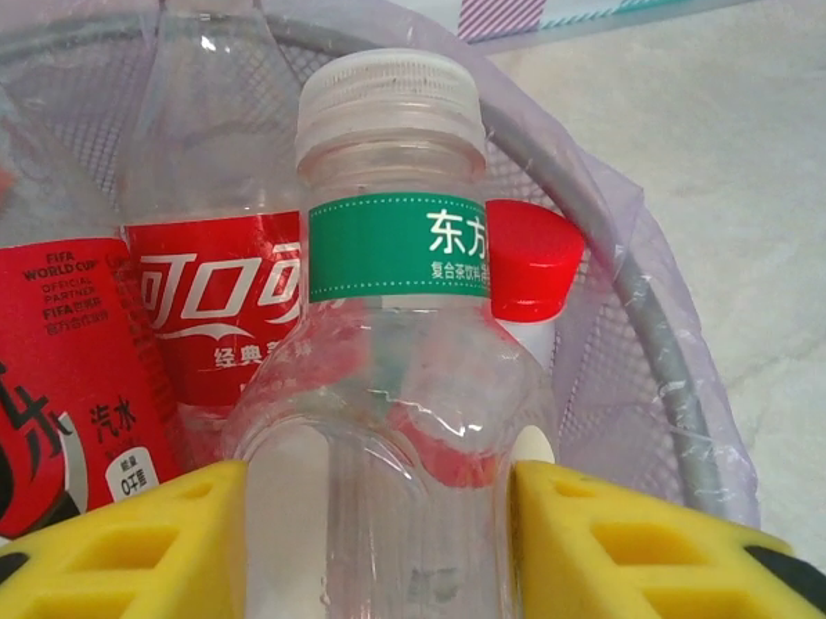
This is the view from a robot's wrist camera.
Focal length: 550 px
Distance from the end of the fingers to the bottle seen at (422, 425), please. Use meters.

approx 0.019 m

